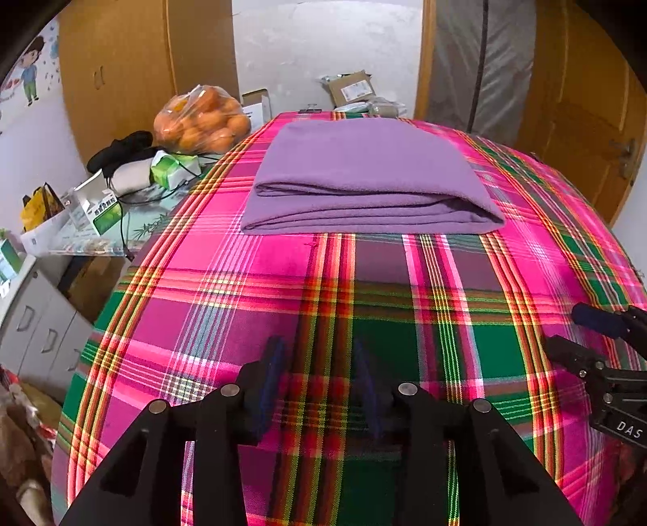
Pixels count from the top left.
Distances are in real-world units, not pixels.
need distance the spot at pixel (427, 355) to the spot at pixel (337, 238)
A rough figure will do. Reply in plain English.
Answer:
Somewhere around 0.10 m.
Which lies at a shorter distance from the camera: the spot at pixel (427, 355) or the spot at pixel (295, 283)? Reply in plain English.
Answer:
It looks like the spot at pixel (427, 355) is nearer.
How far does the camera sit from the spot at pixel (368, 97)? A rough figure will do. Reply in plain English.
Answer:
Roughly 0.89 m.
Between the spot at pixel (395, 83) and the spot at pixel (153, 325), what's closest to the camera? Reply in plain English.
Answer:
The spot at pixel (153, 325) is closer.
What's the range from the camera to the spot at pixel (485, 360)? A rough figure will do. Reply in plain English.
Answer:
About 0.12 m.
